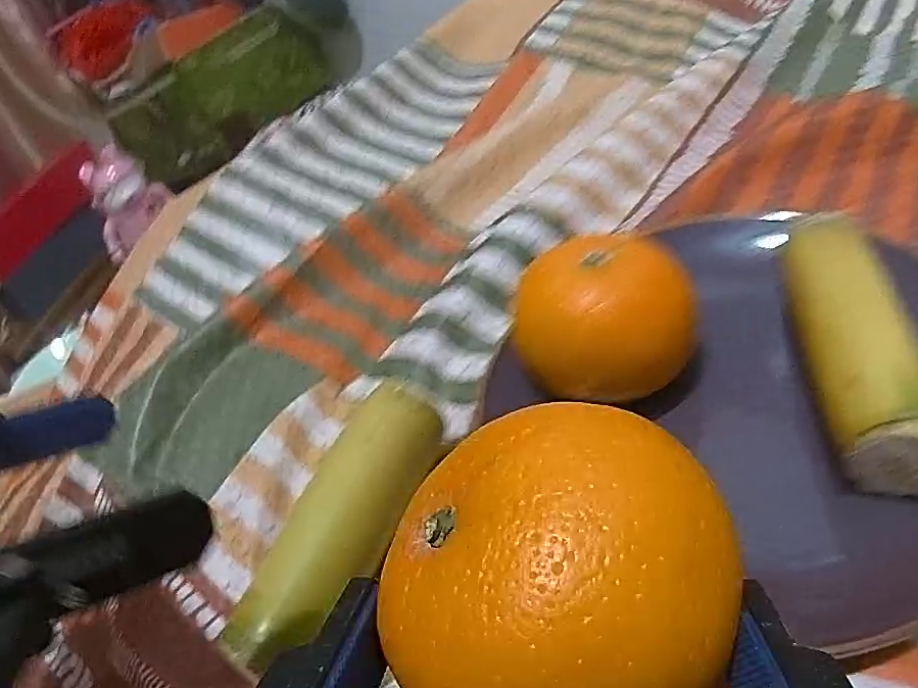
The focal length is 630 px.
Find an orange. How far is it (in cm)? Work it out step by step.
Position in the image: (605, 306)
Endpoints: (515, 318), (695, 318)
Apparent size = 695 − 515 = 180 px
Actual size ≈ 5.9 cm
Distance from the camera = focal length × actual size / apparent size = 630 × 5.9 / 180 = 20.6 cm
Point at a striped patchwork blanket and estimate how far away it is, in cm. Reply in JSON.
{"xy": [836, 71], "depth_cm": 33.3}
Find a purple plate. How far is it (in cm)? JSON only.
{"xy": [854, 570], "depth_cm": 15.8}
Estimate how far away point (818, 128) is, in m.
0.285
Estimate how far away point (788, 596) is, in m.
0.159
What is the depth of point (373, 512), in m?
0.191
